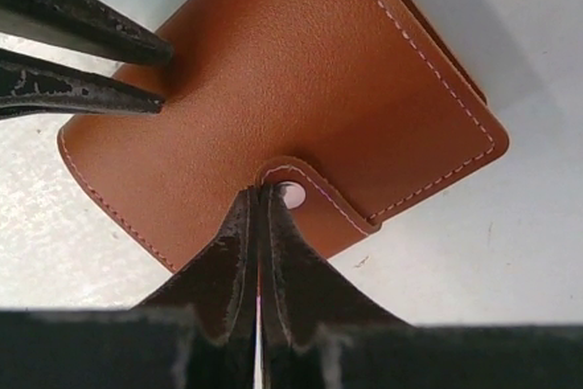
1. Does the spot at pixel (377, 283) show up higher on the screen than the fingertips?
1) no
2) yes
1
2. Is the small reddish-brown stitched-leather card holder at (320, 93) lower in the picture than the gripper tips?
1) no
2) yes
1
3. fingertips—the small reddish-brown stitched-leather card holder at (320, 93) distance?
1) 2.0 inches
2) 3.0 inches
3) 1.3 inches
3
